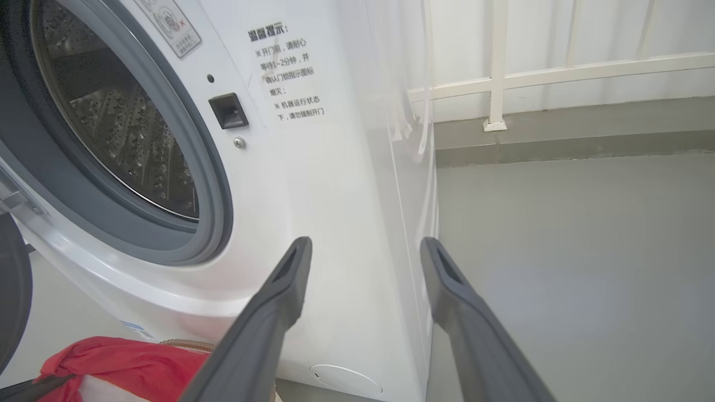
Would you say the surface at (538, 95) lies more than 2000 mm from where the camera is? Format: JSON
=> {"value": false}
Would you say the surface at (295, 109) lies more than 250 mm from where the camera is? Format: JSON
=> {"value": false}
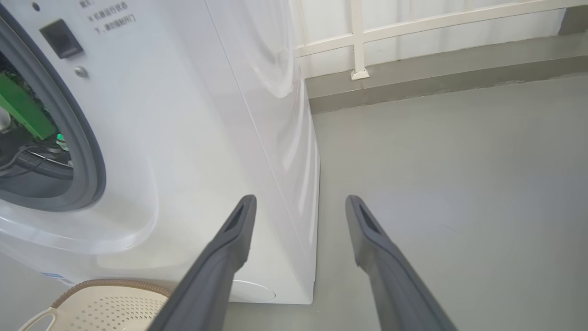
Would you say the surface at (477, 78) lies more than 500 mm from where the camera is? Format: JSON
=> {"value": true}
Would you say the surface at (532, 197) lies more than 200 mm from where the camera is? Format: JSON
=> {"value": true}
